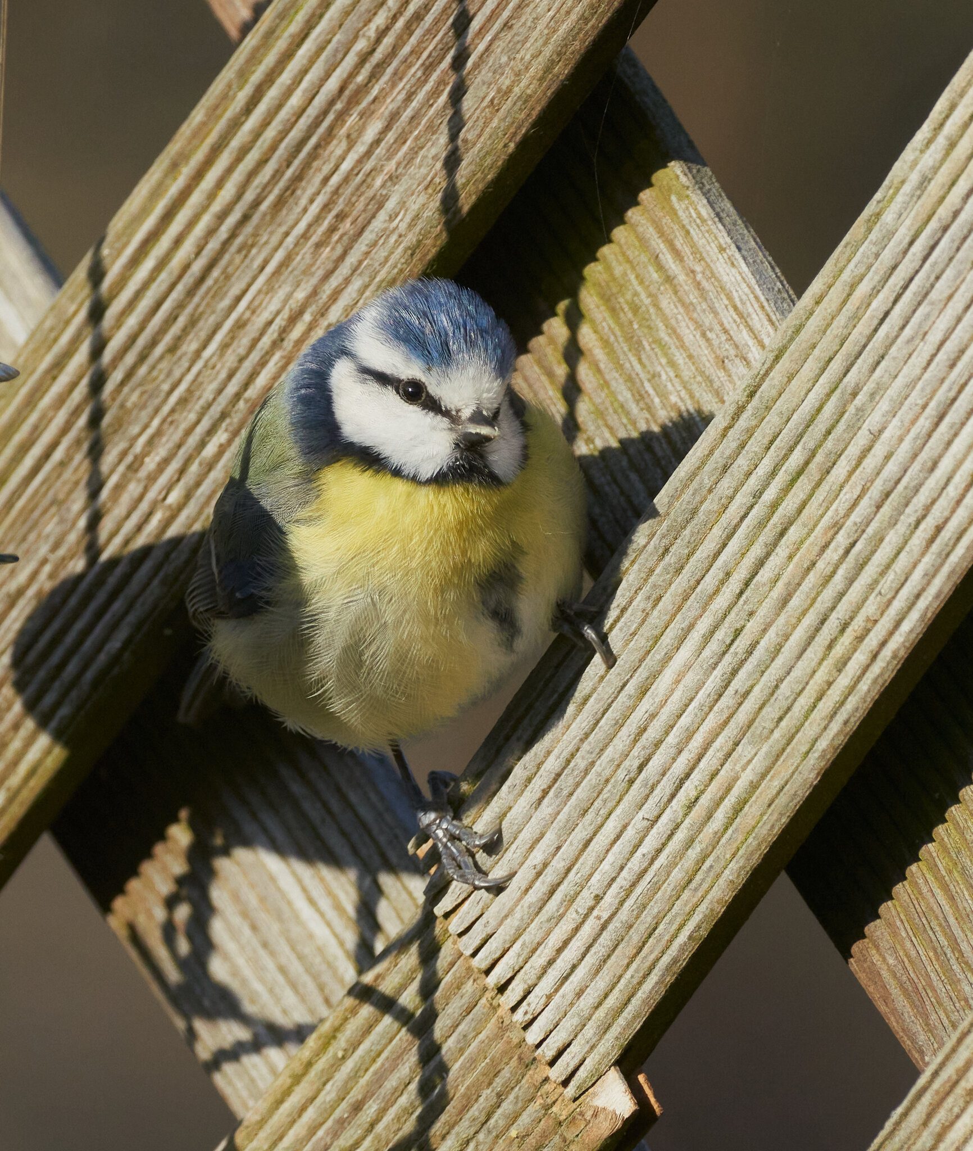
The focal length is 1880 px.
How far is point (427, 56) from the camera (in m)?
0.262
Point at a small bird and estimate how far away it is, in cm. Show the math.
Position in the image: (392, 538)
Edges: (355, 745), (439, 280)
Apparent size = √((439 - 355)² + (745 - 280)²) = 473 px
True size ≈ 7.2 cm
Distance = focal length × true size / apparent size = 1880 × 7.2 / 473 = 28.6 cm
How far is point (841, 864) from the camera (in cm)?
24.8
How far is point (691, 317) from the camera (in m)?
0.261
